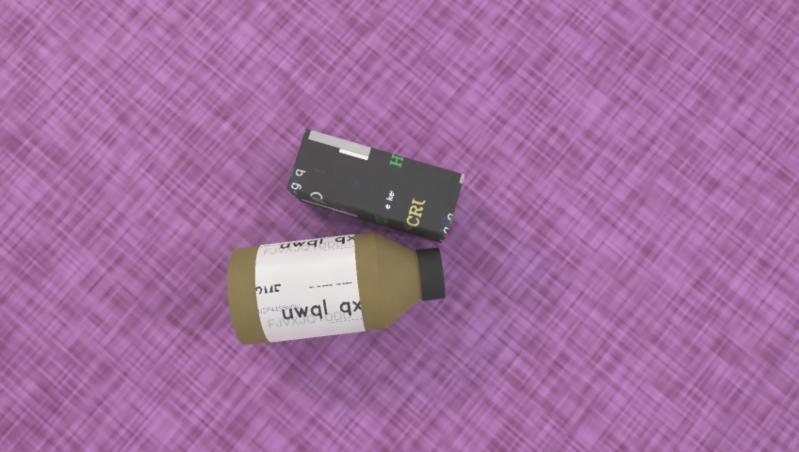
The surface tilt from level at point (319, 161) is 0 deg.
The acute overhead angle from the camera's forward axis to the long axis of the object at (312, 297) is 82 deg.
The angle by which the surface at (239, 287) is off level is 8 deg.
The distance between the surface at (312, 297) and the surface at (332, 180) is 0.06 meters.
